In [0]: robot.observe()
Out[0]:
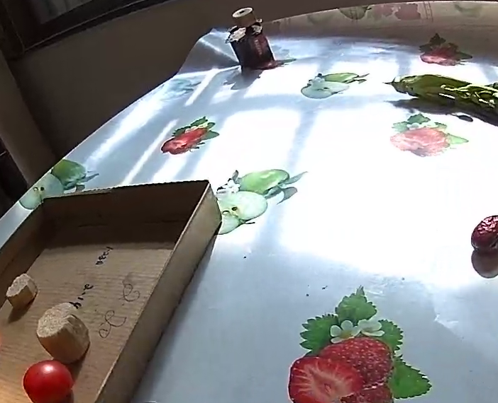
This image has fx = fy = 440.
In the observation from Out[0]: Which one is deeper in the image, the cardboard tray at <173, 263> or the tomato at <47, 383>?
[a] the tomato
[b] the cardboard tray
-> b
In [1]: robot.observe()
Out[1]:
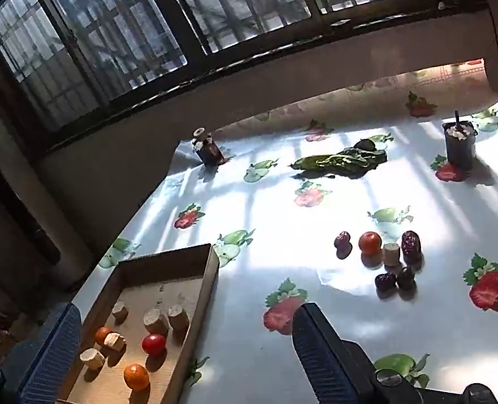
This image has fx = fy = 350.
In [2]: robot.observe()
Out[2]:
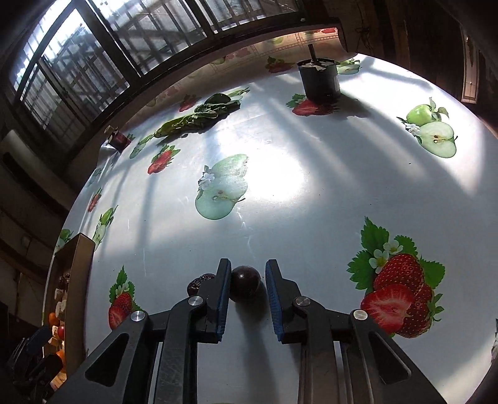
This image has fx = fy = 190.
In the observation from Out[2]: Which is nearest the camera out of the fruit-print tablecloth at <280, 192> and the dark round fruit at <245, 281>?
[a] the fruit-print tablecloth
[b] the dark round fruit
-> b
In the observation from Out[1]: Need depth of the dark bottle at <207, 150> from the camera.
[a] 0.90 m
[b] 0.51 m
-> a
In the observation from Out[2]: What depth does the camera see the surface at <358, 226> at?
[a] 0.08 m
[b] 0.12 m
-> b
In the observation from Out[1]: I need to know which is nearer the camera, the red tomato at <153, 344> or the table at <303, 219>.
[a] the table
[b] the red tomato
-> b
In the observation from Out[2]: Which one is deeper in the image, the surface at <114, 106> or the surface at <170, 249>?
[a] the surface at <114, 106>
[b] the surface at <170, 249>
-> a
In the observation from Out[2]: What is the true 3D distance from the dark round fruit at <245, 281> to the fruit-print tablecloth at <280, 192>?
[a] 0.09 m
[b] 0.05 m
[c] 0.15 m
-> a
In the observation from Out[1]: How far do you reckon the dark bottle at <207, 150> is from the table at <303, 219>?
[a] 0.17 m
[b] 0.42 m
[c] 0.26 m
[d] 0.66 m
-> b
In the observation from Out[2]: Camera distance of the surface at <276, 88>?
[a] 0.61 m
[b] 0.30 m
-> b
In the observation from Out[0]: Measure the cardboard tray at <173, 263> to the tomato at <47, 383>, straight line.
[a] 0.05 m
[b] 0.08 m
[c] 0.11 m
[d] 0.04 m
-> c
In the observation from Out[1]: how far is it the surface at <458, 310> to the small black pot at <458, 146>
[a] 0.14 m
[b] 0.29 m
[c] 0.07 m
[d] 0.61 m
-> b
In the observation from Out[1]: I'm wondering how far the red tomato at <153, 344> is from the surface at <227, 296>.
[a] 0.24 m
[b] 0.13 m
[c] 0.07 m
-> b
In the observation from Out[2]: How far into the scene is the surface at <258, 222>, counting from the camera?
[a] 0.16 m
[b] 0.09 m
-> a
